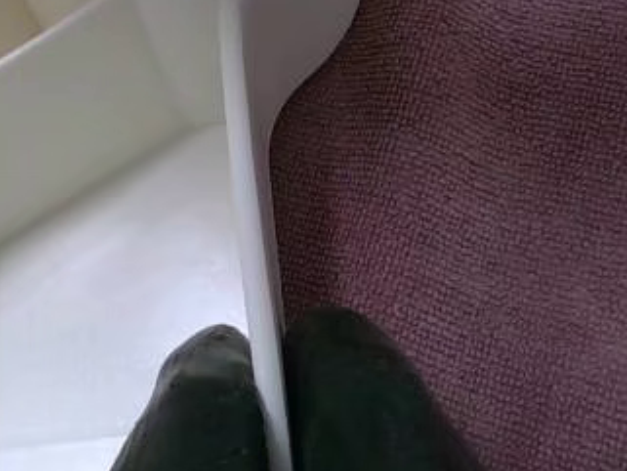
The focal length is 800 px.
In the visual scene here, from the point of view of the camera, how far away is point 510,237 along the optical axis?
118 mm

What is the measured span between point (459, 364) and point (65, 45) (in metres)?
0.07

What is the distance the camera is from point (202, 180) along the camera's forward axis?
13.0 cm

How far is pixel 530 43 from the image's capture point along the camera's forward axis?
13.3 cm

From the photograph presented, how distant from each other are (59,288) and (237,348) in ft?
0.20

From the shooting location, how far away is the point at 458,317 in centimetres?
11.4

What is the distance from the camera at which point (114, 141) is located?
13.0 centimetres

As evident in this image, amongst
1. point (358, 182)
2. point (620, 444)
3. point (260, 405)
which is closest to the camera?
point (260, 405)

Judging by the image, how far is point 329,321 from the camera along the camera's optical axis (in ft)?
0.28

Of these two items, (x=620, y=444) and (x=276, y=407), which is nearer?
(x=276, y=407)

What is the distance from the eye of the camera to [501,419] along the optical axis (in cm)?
10.7

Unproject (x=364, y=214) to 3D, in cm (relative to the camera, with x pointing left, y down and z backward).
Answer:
(-0.8, -0.3, -12.4)

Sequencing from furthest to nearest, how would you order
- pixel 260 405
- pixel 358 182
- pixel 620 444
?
pixel 358 182 > pixel 620 444 > pixel 260 405

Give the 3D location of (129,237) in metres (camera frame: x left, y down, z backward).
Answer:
(0.031, 0.000, -0.131)

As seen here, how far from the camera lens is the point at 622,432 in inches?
4.10

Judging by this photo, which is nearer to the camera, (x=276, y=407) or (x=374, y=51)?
(x=276, y=407)

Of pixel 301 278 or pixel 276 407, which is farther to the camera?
pixel 301 278

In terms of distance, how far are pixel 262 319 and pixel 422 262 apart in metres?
0.04

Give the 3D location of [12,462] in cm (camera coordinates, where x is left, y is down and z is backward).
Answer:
(4.7, 3.6, -11.8)

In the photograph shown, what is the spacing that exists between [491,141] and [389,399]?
0.07 meters

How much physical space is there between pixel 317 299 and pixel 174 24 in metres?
0.04

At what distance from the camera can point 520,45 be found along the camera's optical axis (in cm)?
13.3
